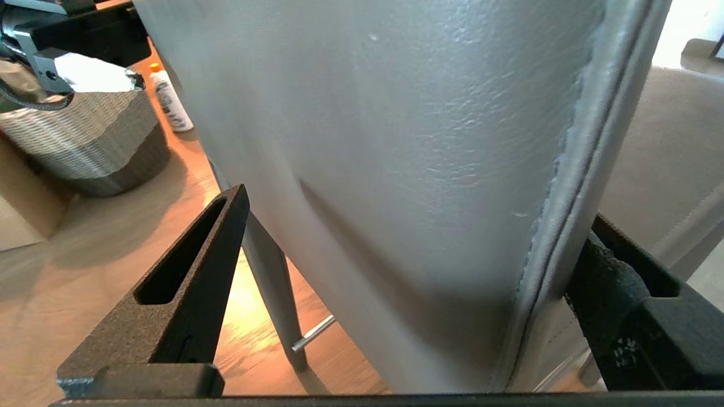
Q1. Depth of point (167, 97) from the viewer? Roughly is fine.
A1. 1.5 metres

